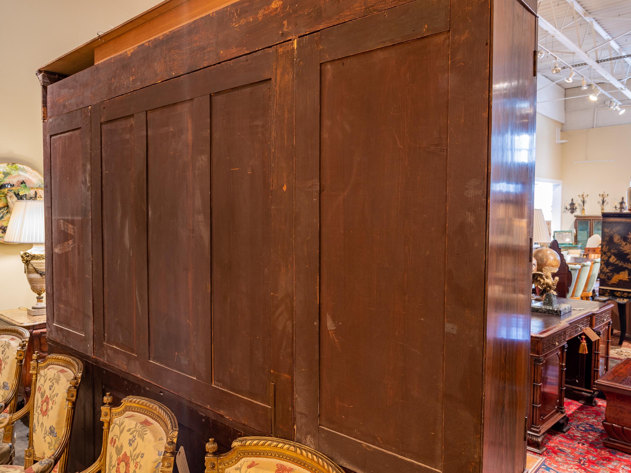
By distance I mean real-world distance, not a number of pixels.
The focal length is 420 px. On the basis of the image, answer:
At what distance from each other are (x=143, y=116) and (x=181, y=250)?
710mm

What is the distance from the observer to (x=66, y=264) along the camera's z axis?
105 inches

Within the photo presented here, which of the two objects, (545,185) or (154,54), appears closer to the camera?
(154,54)

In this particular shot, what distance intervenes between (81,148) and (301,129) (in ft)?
5.65

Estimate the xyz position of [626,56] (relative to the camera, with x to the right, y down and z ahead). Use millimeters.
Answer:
(7449, -4343, 10601)

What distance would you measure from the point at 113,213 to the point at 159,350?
81cm

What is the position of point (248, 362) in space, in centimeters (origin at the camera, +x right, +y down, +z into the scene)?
(-26, 49, 162)

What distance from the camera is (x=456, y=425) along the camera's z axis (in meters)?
1.12

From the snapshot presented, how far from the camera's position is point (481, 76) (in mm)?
1062

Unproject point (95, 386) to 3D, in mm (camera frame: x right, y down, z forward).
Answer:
(-1332, 905, 2498)

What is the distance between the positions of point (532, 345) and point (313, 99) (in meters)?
2.60

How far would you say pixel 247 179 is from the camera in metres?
1.61

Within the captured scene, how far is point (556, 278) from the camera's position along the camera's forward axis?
3.80 m

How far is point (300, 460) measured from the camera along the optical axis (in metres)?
1.29

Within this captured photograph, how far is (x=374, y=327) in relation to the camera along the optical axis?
1.28 metres

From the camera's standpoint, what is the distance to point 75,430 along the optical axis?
8.91ft

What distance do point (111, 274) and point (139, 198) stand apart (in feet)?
1.68

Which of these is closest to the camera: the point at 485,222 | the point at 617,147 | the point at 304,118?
the point at 485,222

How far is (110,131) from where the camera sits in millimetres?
2254

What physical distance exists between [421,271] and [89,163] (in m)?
2.09

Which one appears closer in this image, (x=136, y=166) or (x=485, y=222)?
(x=485, y=222)

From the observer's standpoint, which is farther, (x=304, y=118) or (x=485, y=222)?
(x=304, y=118)

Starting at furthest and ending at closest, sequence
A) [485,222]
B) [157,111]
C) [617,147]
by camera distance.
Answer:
[617,147] > [157,111] > [485,222]
